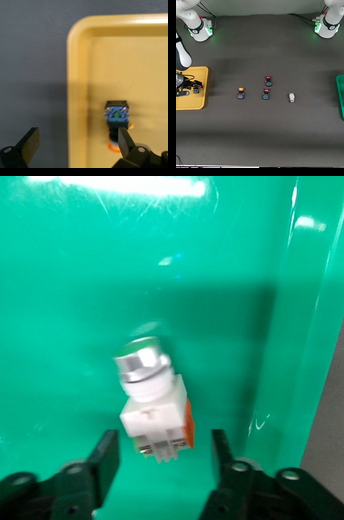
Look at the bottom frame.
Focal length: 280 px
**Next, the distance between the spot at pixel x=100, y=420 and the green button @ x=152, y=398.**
6.0 centimetres

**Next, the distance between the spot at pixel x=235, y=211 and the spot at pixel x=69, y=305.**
10.1 centimetres

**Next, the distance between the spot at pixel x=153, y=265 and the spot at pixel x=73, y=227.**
4.5 centimetres

